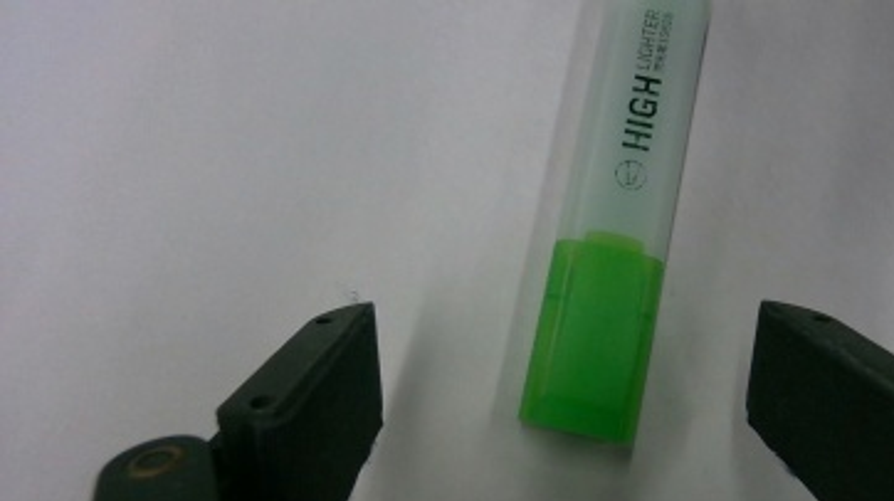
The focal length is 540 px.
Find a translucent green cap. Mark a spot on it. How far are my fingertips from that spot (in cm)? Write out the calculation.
Where the fingertips would meet: at (572, 327), depth: about 11.2 cm
Translucent green cap: at (591, 354), depth: about 10.8 cm
Ahead = object depth - fingertip depth = 10.8 - 11.2 = -0.4 cm
Right of the fingertips: about 0.4 cm
Down from the fingertips: about 0.5 cm
Straight-line distance = sqrt(ahead^2 + right^2 + down^2) = sqrt((-0.4)^2 + 0.4^2 + 0.5^2) = 0.8 cm
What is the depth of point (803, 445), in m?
0.083
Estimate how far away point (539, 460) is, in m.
0.117
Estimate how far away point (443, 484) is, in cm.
11.5
